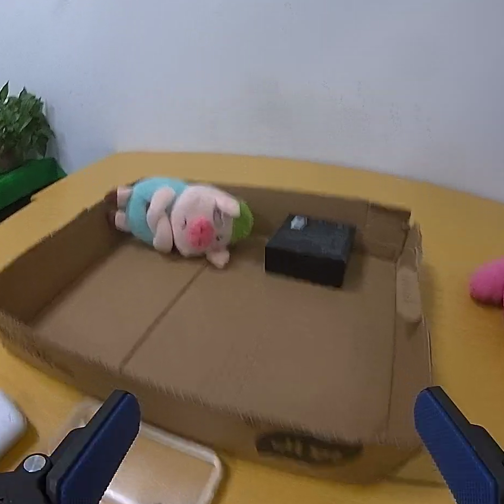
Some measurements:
Query: Would a 20 cm slot accommodate the black box at column 312, row 250 widthwise? (yes/no)
Result: yes
Query: How far from the camera would you say the potted plant at column 13, row 132 is?
Result: about 77.6 cm
